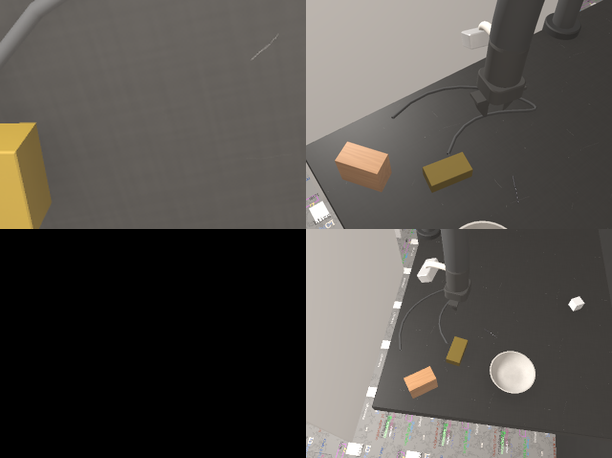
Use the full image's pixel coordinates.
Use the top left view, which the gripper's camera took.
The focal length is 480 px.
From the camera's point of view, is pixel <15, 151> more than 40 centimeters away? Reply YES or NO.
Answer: NO
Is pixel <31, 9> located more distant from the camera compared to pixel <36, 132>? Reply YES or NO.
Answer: NO
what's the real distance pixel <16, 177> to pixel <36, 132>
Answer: 2.2 centimeters
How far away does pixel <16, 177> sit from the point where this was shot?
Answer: 17.8 centimeters
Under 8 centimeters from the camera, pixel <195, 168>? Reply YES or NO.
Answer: NO
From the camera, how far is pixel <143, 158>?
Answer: 19.7 centimeters
